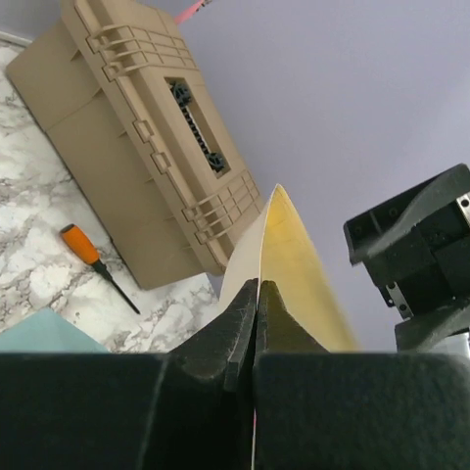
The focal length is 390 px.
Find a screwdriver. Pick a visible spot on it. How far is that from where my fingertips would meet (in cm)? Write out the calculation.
Where the fingertips would meet: pixel (260, 288), depth ≈ 14.9 cm
Screwdriver: pixel (73, 237), depth ≈ 56.1 cm
Forward = object depth - fingertip depth = 56.1 - 14.9 = 41.2 cm
Right of the fingertips ≈ -29.4 cm
Down from the fingertips ≈ -2.2 cm
Straight-line distance = √(forward² + right² + down²) = √(41.2² + (-29.4)² + (-2.2)²) = 50.7 cm
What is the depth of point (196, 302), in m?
0.83
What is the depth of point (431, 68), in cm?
72.4
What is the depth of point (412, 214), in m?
0.26
